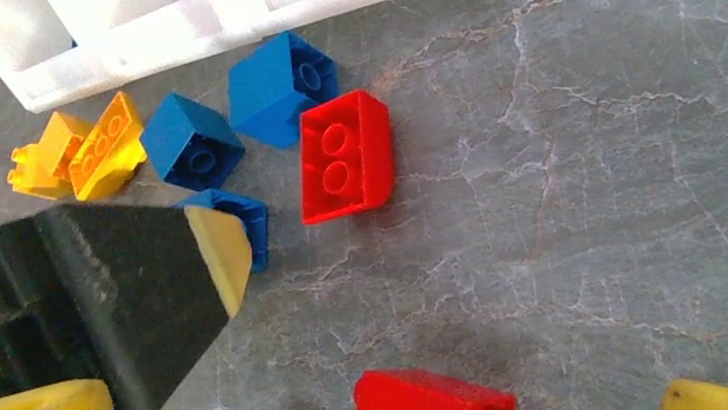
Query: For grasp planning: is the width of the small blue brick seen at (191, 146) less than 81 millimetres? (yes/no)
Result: Yes
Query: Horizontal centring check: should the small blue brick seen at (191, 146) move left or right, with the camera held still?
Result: Right
